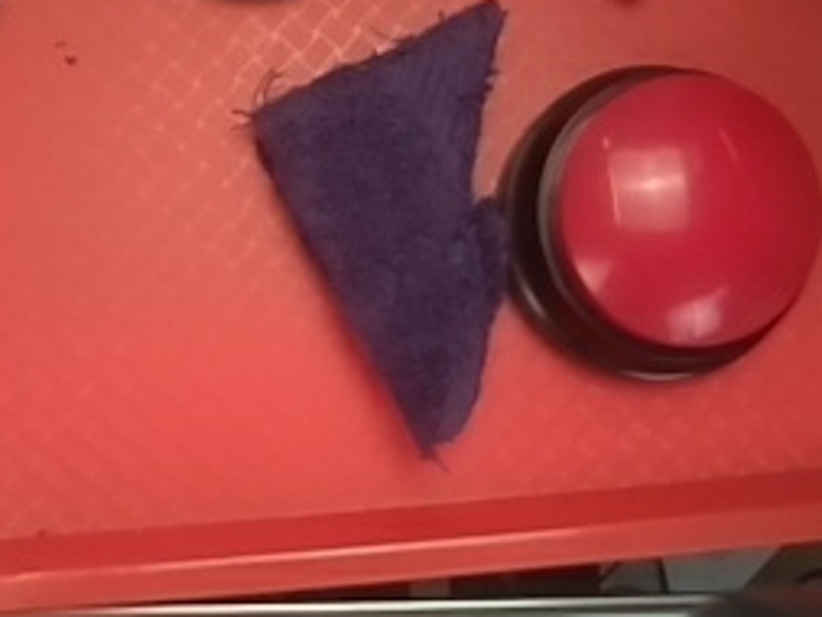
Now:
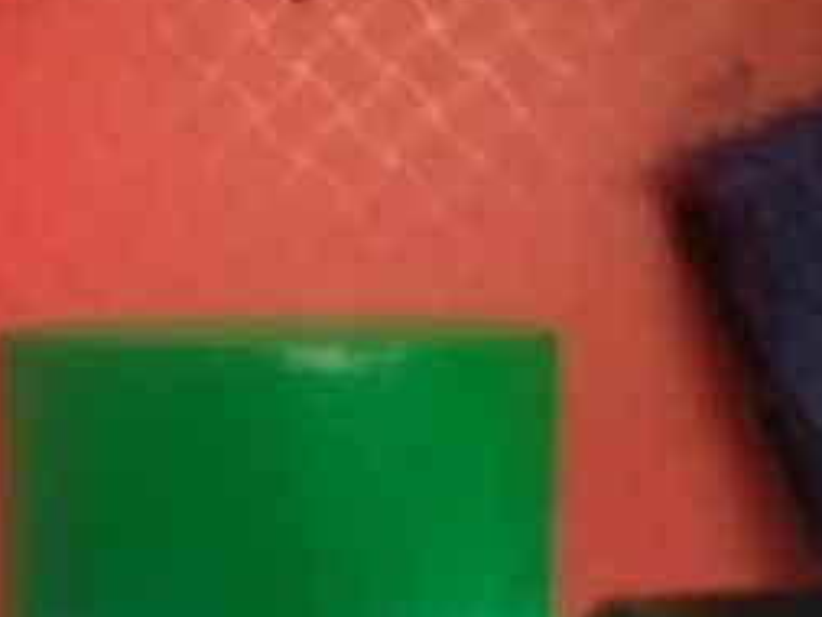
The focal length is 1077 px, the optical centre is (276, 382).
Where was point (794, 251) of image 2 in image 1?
[293, 151]
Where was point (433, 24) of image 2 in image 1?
[134, 68]
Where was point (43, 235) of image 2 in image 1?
out of view
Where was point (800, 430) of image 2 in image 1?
[308, 234]
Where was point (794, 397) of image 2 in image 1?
[301, 218]
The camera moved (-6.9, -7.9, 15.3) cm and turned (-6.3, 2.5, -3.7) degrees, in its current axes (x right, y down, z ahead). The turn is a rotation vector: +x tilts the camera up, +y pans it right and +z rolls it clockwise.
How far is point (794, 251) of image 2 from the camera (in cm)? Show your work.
In image 1: (293, 151)
Lens distortion: too large to triangulate
Depth ≈ 13.4 cm
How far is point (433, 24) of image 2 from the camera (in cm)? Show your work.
In image 1: (134, 68)
Lens distortion: small
With the camera's turn undone = (134, 68) rotated by (6.3, -2.5, 3.7) degrees = (105, -78)
Shift in x = 105 − 433 = -328 px
Pixels from centre = 105 − 276 = -171 px
Depth = (focal length × move right − pixels from centre × move ahead) / shift = (1077 × (-6.9) − (-171) × 15.3) / (-328) = (-7431.3 − (-2616.3)) / (-328) = -4815 / (-328) = 14.7 cm
